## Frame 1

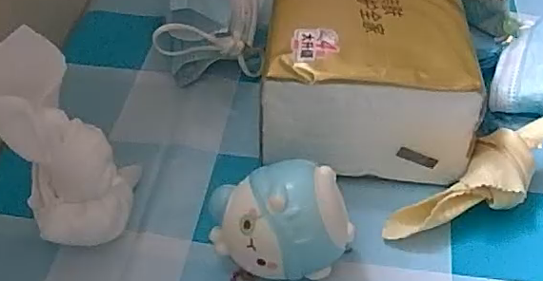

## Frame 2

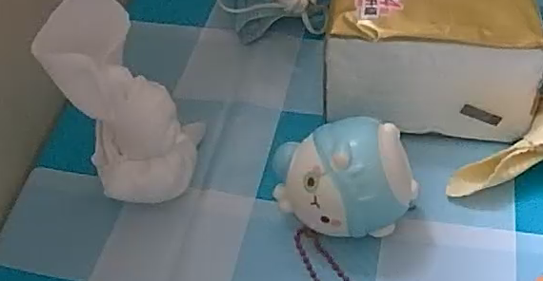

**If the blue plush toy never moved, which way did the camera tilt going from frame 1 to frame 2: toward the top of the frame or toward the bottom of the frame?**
Toward the bottom of the frame

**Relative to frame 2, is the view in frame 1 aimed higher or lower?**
Higher

